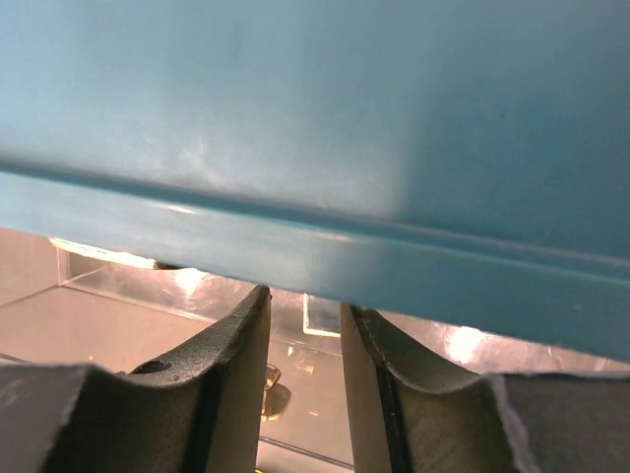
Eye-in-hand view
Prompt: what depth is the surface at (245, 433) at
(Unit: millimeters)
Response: 88

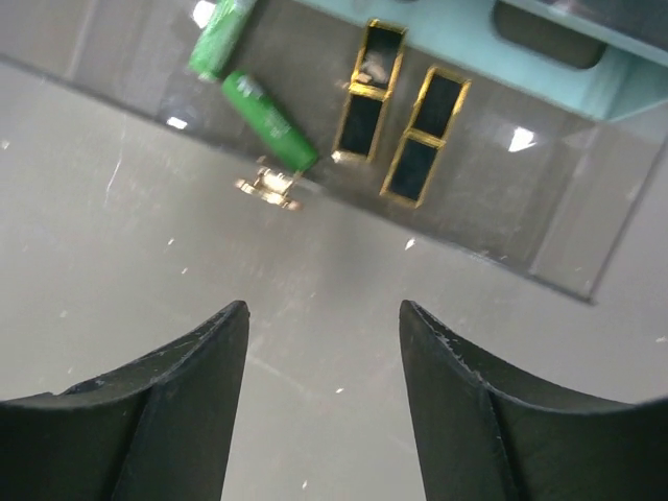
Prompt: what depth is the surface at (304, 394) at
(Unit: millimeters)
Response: 273

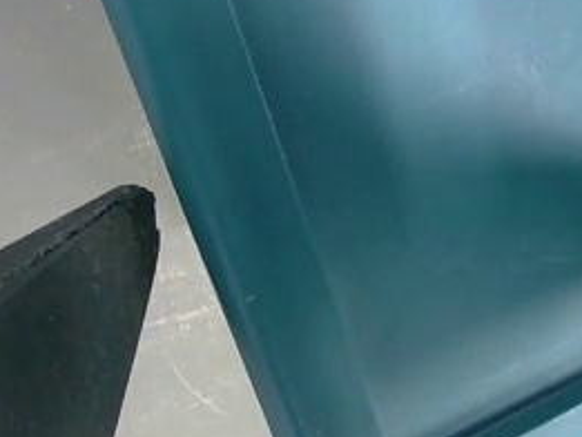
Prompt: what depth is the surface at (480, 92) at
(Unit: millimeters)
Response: 123

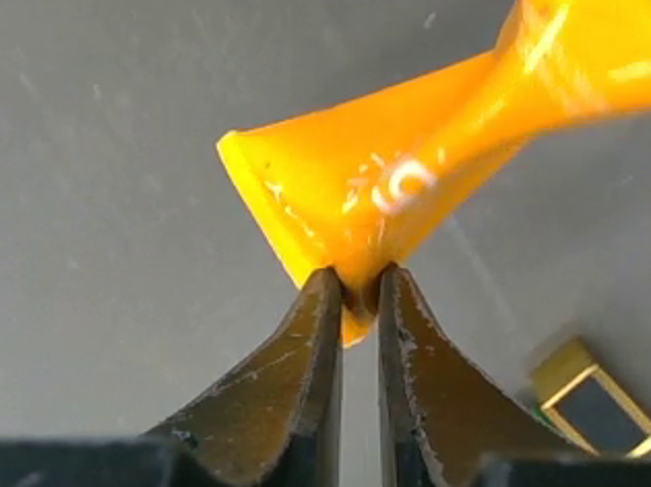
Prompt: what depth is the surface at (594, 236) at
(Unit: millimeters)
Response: 278

